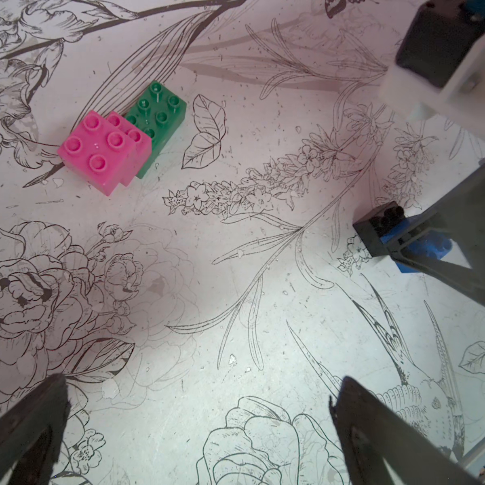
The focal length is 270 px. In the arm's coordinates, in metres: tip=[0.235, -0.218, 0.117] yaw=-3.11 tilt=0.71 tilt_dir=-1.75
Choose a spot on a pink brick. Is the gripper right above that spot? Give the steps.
Pink brick: pixel (95, 148)
Where the gripper would land: (177, 345)
Gap right in the image: about -0.053 m
Gap up in the image: about 0.108 m
Image right, in the arm's axes = (cos(yaw), sin(yaw)) = (cos(-3.11), sin(-3.11)) = (-1.000, -0.032)
Image up, in the arm's axes = (-sin(yaw), cos(yaw)) = (0.032, -1.000)
Move = gap right * image right + gap up * image up = -0.053 * (-1.000, -0.032) + 0.108 * (0.032, -1.000) = (0.056, -0.106) m
Goal = tip + move = (0.235, -0.218) + (0.056, -0.106) = (0.291, -0.324) m
Length of the move = sqrt(0.056^2 + (-0.106)^2) = 0.120 m
Lined up (within 0.02 m)? 0.120 >= 0.02, so no
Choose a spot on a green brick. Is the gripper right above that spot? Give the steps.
Green brick: pixel (160, 111)
Where the gripper would land: (177, 345)
Gap right in the image: about -0.018 m
Gap up in the image: about 0.158 m
Image right, in the arm's axes = (cos(yaw), sin(yaw)) = (cos(-3.11), sin(-3.11)) = (-1.000, -0.032)
Image up, in the arm's axes = (-sin(yaw), cos(yaw)) = (0.032, -1.000)
Move = gap right * image right + gap up * image up = -0.018 * (-1.000, -0.032) + 0.158 * (0.032, -1.000) = (0.023, -0.157) m
Goal = tip + move = (0.235, -0.218) + (0.023, -0.157) = (0.258, -0.375) m
Length of the move = sqrt(0.023^2 + (-0.157)^2) = 0.159 m
Lined up (within 0.02 m)? 0.159 >= 0.02, so no
